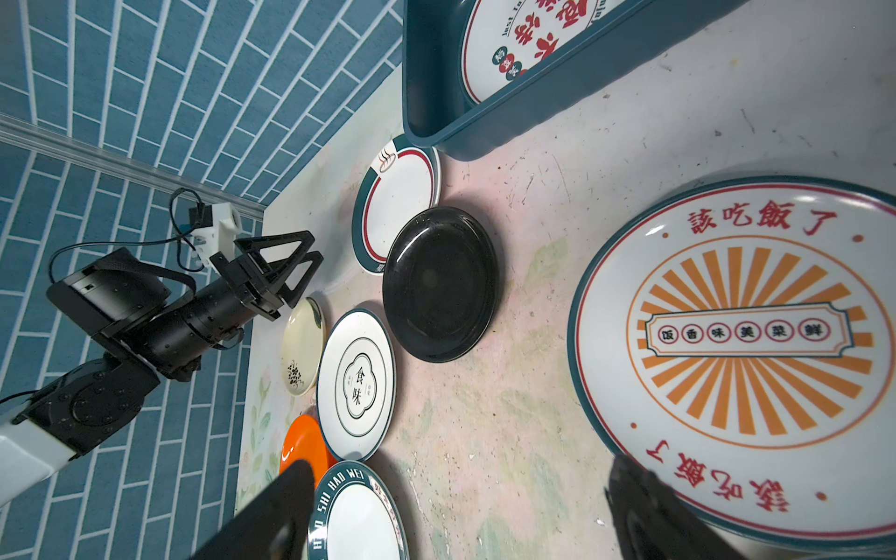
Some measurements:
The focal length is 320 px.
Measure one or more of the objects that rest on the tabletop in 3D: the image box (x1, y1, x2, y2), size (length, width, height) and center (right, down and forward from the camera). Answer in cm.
black round plate: [383, 207, 498, 362], [14.5, 14.3, 2.7], [-1.2, 0.7, 34.2] cm

